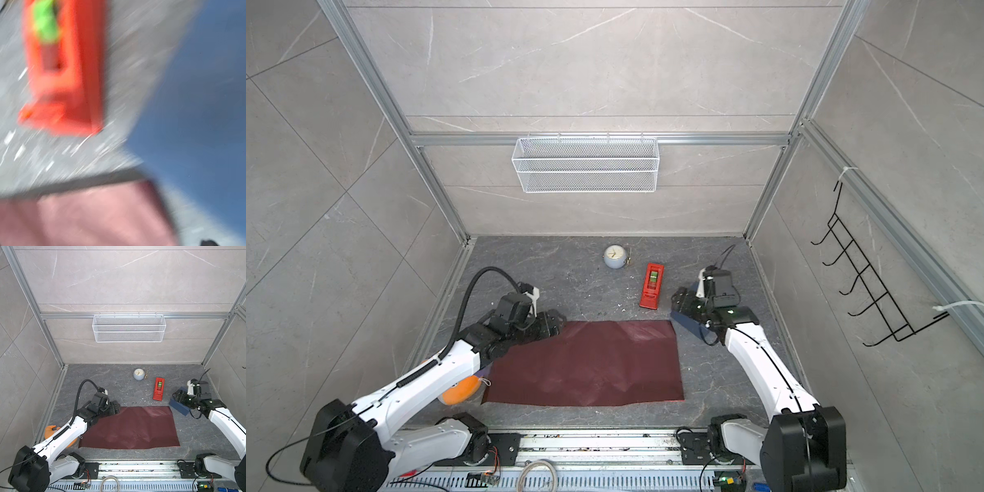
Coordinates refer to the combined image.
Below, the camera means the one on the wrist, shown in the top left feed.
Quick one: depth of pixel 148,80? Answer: 253 mm.
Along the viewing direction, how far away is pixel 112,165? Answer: 258 mm.
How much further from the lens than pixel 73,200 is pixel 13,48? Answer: 50 mm.
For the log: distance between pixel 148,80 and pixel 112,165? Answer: 86 mm.
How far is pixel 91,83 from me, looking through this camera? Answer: 240 mm.
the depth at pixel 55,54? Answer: 229 mm.
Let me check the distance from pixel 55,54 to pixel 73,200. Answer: 140 mm.
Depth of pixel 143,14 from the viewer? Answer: 261 mm.
